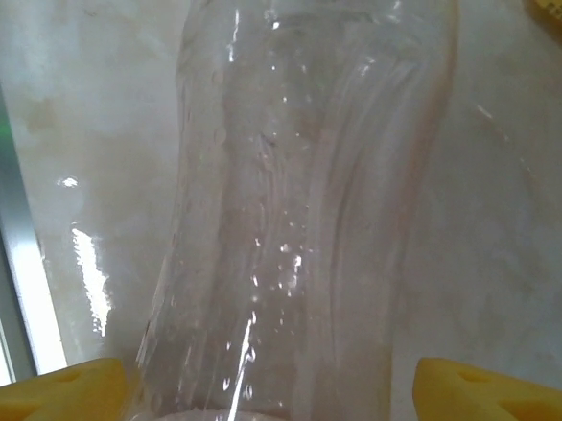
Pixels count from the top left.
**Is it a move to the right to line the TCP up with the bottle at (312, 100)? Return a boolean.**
true

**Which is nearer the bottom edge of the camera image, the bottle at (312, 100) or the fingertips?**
the fingertips

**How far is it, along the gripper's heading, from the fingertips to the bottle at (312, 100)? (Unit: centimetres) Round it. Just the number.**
6

